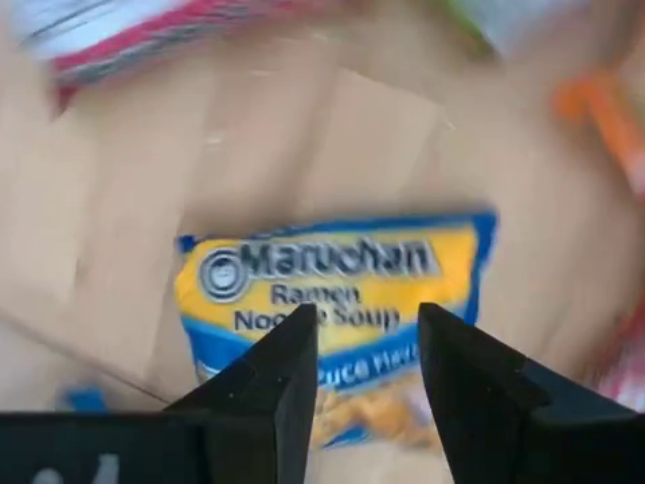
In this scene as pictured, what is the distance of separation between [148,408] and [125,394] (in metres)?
0.014

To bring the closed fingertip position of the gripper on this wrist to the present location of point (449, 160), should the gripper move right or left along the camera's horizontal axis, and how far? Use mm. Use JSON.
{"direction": "right", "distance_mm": 39}

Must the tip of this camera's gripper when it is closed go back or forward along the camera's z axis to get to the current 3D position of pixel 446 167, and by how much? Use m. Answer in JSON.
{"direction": "forward", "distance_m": 0.069}

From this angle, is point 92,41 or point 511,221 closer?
point 92,41

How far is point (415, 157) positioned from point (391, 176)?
1.2cm

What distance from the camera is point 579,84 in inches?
6.45

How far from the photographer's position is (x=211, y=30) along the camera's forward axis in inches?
6.51

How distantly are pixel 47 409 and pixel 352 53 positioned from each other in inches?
9.06

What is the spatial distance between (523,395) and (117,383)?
0.214 metres

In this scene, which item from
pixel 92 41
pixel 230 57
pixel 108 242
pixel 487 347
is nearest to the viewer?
pixel 487 347

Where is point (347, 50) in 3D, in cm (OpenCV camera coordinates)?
(1.0, -7.4, 16.9)

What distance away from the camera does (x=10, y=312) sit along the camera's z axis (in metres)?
0.215

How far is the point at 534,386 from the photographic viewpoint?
6.3cm

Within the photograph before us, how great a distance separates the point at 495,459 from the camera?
0.220 feet

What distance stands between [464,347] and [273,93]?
133 mm

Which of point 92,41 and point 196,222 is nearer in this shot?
point 92,41

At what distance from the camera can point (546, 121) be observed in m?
0.169

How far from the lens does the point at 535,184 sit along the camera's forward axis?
17.6cm

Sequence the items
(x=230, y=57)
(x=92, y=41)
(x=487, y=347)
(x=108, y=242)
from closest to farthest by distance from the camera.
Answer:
(x=487, y=347)
(x=92, y=41)
(x=230, y=57)
(x=108, y=242)

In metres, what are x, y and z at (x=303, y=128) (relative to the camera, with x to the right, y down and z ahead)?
(-0.008, -0.046, 0.178)

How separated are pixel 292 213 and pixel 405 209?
4.8 cm

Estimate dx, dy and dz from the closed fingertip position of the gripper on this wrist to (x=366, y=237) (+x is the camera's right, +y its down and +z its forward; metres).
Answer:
(0.005, -0.021, 0.066)

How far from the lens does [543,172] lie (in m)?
0.175

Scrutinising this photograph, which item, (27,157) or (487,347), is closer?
(487,347)

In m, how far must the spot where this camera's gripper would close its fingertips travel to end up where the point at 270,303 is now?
0.079

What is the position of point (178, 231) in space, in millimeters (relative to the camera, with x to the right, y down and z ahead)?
(-64, -4, 196)

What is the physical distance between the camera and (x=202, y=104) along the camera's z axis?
179 millimetres
